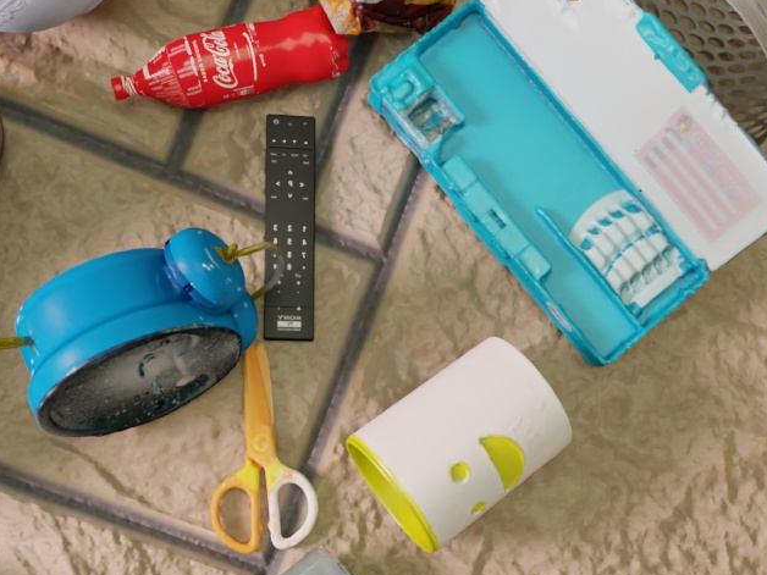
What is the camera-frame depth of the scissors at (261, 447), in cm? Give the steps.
Opposite edges: (244, 354), (307, 537)
True size parallel to the image plane ≈ 11.5 cm
Apparent size = √((307 − 244)² + (537 − 354)²) = 194 px
Focal length ≈ 1120 px
Depth = focal length × true size / apparent size = 1120 × 11.5 / 194 = 66.4 cm
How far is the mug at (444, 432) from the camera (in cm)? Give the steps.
Opposite edges: (380, 504), (544, 378)
True size parallel to the image plane ≈ 12.0 cm
Apparent size = √((544 − 380)² + (504 − 378)²) = 207 px
Depth = focal length × true size / apparent size = 1120 × 12.0 / 207 = 64.9 cm
